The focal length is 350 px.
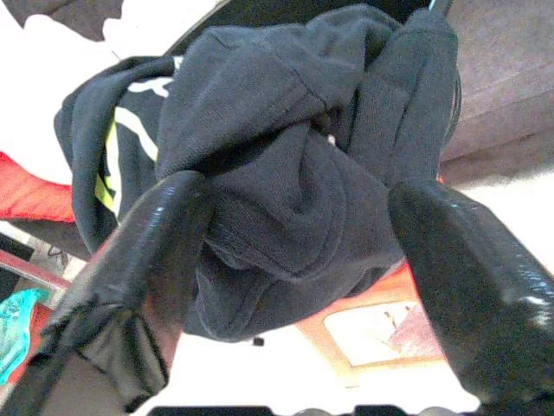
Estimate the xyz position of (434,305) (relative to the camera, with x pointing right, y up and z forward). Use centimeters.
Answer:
(3.6, -2.3, 7.9)

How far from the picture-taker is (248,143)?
111 mm

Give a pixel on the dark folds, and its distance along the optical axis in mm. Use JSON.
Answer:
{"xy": [294, 165], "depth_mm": 108}

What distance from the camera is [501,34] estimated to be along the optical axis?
59.7cm

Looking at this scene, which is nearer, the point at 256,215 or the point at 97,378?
the point at 97,378

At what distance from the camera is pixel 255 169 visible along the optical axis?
105mm

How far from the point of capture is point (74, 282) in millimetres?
63

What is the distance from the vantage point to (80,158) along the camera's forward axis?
0.16 meters

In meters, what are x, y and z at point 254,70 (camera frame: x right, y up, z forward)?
(-0.007, 0.044, 0.116)

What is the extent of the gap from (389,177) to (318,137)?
0.111 ft

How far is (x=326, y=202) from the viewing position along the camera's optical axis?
0.357 ft

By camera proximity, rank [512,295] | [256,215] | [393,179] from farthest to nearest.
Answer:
[393,179], [256,215], [512,295]

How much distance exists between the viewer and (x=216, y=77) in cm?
11.5

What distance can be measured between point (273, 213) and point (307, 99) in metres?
0.04

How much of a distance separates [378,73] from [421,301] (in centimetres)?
10.3

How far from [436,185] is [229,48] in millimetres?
81

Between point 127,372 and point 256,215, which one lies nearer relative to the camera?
point 127,372

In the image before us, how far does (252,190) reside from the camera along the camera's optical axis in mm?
104
